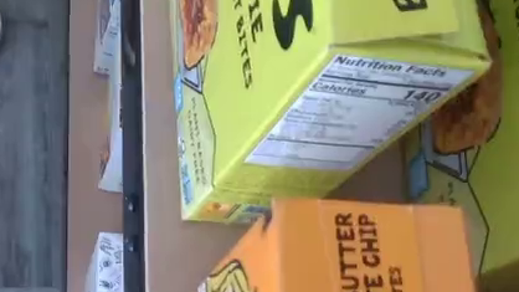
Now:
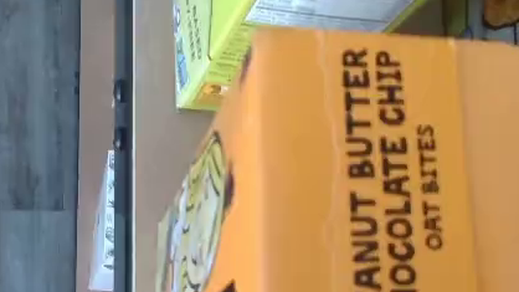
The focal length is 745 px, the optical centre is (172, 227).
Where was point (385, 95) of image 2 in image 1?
[366, 245]
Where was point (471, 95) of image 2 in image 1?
[425, 244]
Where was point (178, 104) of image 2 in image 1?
[183, 217]
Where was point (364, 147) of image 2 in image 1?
[353, 282]
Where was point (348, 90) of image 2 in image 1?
[340, 241]
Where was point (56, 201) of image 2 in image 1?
[45, 278]
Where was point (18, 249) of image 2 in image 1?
out of view
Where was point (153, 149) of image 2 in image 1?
[167, 253]
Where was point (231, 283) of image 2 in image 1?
out of view
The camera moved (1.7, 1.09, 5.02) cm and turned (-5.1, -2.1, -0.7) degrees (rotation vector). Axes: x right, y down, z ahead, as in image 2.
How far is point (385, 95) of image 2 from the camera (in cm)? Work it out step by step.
Match in image 1: (366, 245)
Lens distortion: small
With the camera's turn undone = (366, 245) rotated by (5.1, 2.1, 0.7) degrees = (396, 181)
Shift in y = 181 − 95 = 86 px
Pixels from centre = 181 − 227 = -46 px
Depth = (focal length × move down − pixels from centre × move ahead) / shift = (745 × 1.09 − (-46) × 5.02) / 86 = (812.05 − (-230.92)) / 86 = 1042.97 / 86 = 12.1 cm
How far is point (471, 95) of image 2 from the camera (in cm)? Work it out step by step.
Match in image 1: (425, 244)
Lens distortion: small
With the camera's turn undone = (425, 244) rotated by (5.1, 2.1, 0.7) degrees = (457, 181)
Shift in y = 181 − 95 = 86 px
Pixels from centre = 181 − 227 = -46 px
Depth = (focal length × move down − pixels from centre × move ahead) / shift = (745 × 1.09 − (-46) × 5.02) / 86 = (812.05 − (-230.92)) / 86 = 1042.97 / 86 = 12.1 cm
